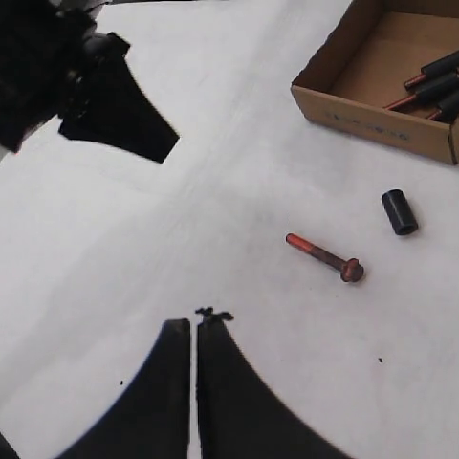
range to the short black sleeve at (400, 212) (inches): 14.9
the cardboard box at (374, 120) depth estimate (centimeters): 40.4
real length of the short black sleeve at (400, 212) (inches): 1.6
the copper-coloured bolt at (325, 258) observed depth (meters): 0.395
